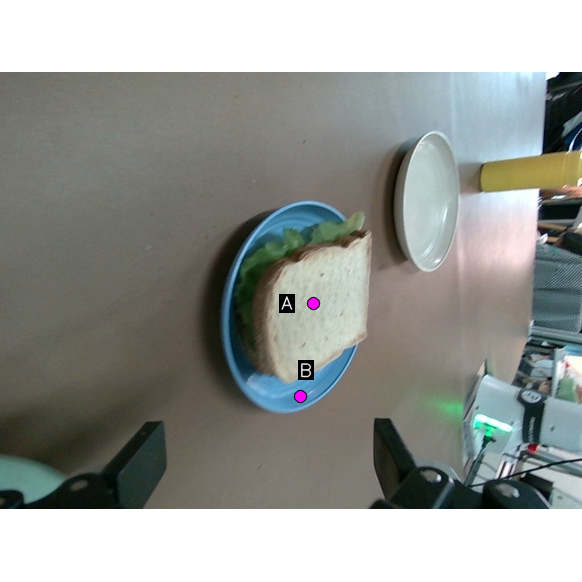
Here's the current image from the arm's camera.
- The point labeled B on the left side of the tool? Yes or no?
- no
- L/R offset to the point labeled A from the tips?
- 0.028 m right, more or less.
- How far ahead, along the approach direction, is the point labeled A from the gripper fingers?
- 0.154 m.
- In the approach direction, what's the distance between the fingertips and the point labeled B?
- Something like 0.198 m.
